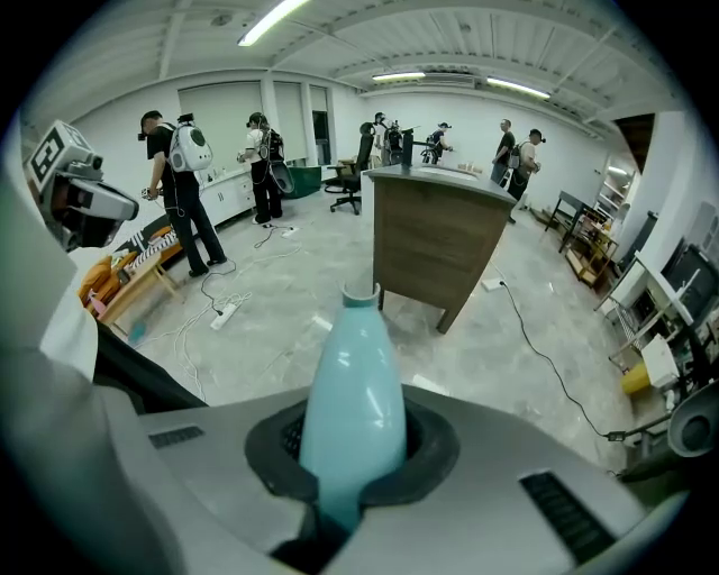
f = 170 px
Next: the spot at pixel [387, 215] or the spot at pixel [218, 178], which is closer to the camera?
the spot at pixel [387, 215]
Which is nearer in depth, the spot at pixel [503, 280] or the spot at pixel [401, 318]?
the spot at pixel [401, 318]
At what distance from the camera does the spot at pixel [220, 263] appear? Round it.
1.5 m
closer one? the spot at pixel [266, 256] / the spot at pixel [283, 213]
the spot at pixel [266, 256]
